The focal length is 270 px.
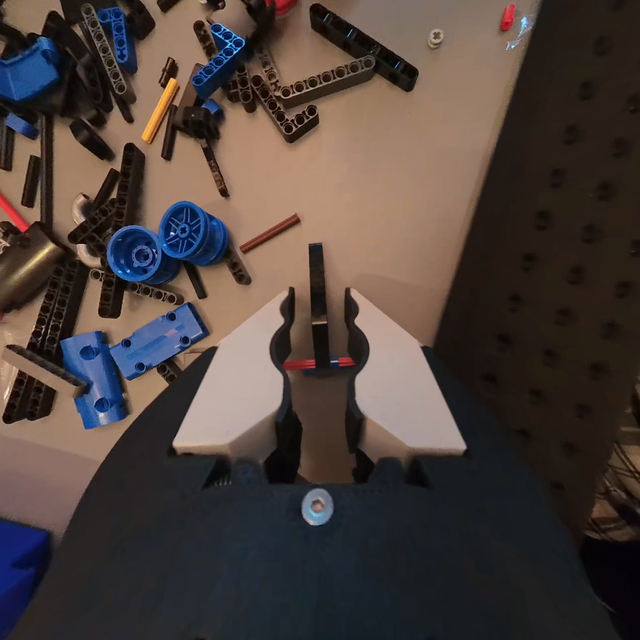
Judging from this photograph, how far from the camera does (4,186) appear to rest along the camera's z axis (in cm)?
17.0

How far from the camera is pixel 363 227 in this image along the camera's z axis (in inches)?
6.26

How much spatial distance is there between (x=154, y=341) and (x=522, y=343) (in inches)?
8.02

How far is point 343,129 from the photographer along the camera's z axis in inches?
6.22

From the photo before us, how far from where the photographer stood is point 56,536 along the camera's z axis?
17.5cm

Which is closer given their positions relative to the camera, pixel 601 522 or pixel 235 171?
pixel 235 171

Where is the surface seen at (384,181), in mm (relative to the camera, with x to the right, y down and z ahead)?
(38, -81, 158)

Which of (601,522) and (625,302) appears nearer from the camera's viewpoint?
(625,302)

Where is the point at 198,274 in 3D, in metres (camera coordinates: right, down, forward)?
(-0.075, -0.028, 0.166)

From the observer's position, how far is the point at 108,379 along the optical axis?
16.1cm

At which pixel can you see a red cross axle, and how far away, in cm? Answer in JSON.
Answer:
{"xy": [299, 364], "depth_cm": 14.6}

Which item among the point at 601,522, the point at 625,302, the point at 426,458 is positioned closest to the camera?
the point at 426,458

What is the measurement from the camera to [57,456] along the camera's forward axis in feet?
0.568

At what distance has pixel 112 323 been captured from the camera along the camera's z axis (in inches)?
6.65

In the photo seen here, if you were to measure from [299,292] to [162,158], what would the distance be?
118 millimetres

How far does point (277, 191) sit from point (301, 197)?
0.015m

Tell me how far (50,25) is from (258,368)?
243 mm

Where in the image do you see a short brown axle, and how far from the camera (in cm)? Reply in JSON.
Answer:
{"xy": [270, 232], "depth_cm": 15.8}

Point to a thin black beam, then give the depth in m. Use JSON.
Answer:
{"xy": [318, 298], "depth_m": 0.148}

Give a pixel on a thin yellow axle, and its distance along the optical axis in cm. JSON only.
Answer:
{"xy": [161, 110], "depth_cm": 16.0}

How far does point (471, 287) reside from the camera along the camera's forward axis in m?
0.144
